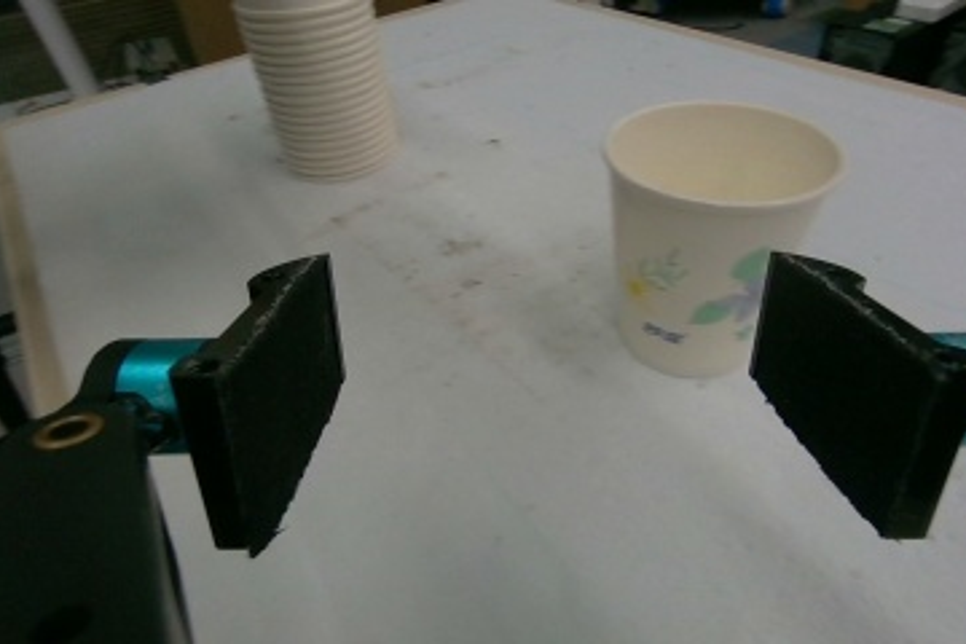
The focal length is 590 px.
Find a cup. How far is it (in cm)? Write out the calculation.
Location: (725, 167)
Edge pixels: (723, 103), (723, 371)
Apparent size = 371 - 103 = 268 px
True size ≈ 9.7 cm
Distance from the camera = focal length × true size / apparent size = 590 × 9.7 / 268 = 21.4 cm
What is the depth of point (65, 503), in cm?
5.6
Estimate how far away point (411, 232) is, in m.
0.305
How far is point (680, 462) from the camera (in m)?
0.193
